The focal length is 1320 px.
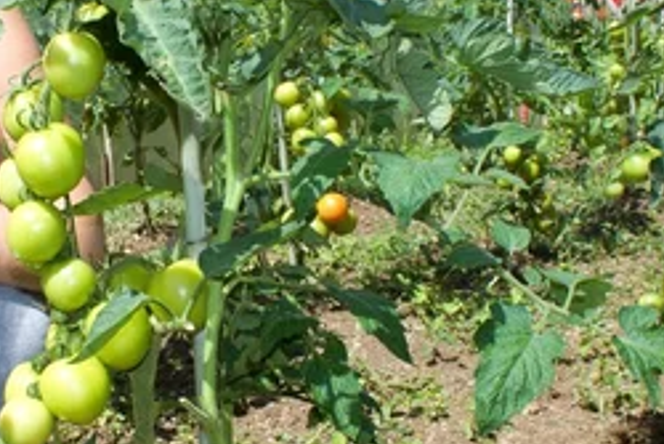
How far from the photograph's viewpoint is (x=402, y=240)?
3275 millimetres

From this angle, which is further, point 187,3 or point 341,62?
point 341,62

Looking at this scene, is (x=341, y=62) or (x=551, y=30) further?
(x=551, y=30)

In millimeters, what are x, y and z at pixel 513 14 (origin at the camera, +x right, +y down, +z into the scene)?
(533, -613, 3993)

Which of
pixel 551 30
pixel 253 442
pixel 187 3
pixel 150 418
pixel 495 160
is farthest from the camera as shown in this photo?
pixel 551 30

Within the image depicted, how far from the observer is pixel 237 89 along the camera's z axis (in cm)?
106

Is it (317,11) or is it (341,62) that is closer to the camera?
(317,11)

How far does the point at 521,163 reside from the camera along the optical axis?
270cm

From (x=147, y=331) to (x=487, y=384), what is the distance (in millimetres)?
266

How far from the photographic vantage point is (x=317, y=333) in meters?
1.15

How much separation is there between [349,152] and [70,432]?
1435 mm

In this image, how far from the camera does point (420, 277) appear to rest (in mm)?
2947

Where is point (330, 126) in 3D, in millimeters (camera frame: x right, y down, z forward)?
(-4, -169, 2345)

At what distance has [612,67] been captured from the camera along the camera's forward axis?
3.25 metres

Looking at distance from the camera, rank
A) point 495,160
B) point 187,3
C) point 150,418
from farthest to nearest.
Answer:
point 495,160 → point 150,418 → point 187,3

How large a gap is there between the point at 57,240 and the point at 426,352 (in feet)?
5.04

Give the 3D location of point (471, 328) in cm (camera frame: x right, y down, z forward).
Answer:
(27, 21, 262)

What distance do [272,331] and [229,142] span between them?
162 mm

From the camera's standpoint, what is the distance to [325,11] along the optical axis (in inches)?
40.8

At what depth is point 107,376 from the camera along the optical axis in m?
1.02

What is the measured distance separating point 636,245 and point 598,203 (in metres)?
0.43

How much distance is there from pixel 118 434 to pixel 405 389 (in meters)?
0.51

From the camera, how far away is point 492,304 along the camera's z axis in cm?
104
